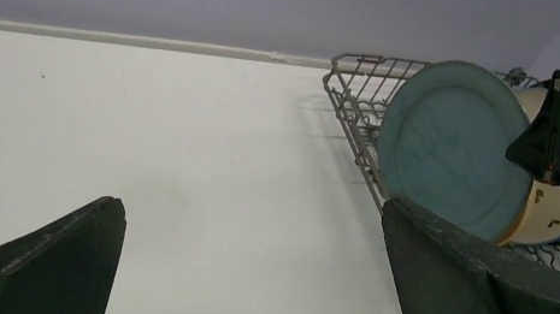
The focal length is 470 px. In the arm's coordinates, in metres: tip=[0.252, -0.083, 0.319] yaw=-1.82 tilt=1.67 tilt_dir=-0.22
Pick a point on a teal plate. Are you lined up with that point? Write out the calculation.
Teal plate: pixel (454, 118)
Spot straight below the gripper: below the image
Offset right in the image ≈ 0.276 m
Offset up in the image ≈ 0.310 m
Image right, in the arm's axes = (cos(yaw), sin(yaw)) = (cos(-1.82), sin(-1.82)) = (-0.247, -0.969)
Image up, in the arm's axes = (-sin(yaw), cos(yaw)) = (0.969, -0.247)
Move = offset right × image right + offset up × image up = 0.276 × (-0.247, -0.969) + 0.310 × (0.969, -0.247) = (0.232, -0.344) m
Target = tip + move = (0.252, -0.083) + (0.232, -0.344) = (0.484, -0.427) m
Distance to move = √(0.232² + (-0.344)²) = 0.415 m
Lined up (within 0.02 m)? 0.415 ≥ 0.02, so no
